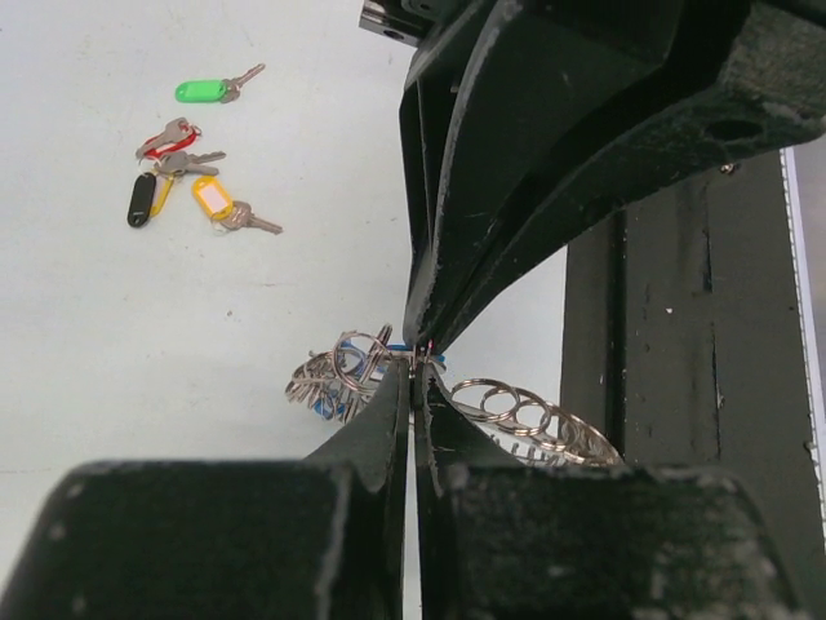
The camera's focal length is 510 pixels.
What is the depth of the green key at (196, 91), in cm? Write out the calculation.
Physical size: about 4.8 cm
Edges: (175, 92), (226, 90)
Size in pixels = sqrt((226 - 175)^2 + (92 - 90)^2) = 51 px
Depth = focal length * physical size / size in pixels = 510 * 4.8 / 51 = 48.0 cm
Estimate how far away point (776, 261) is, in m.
0.366
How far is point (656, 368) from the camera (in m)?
0.346
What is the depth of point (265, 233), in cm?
40.2
